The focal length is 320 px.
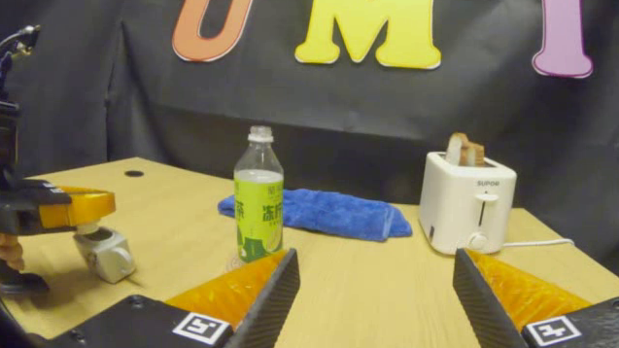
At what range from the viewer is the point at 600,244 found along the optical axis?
1.605 ft

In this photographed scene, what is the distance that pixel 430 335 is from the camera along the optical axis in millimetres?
275

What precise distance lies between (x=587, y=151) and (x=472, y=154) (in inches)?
11.93

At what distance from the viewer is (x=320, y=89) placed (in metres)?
0.737

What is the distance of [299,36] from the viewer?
2.442ft

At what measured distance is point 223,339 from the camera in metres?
0.076

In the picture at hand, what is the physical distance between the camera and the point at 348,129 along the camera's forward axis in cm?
71.8

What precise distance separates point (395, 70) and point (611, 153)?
0.540 m

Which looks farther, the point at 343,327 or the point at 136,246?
the point at 136,246

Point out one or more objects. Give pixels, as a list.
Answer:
- teapot (103, 253)

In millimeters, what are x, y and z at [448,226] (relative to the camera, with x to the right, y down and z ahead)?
(208, 94, 452)

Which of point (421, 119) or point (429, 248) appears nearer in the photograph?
point (429, 248)

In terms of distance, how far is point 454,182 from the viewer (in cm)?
43.6

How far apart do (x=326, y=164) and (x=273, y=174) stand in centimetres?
39.0

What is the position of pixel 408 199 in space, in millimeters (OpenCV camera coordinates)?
(227, 70, 715)

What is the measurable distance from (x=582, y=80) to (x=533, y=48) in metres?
0.137

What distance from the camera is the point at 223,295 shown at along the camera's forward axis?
10.8 cm
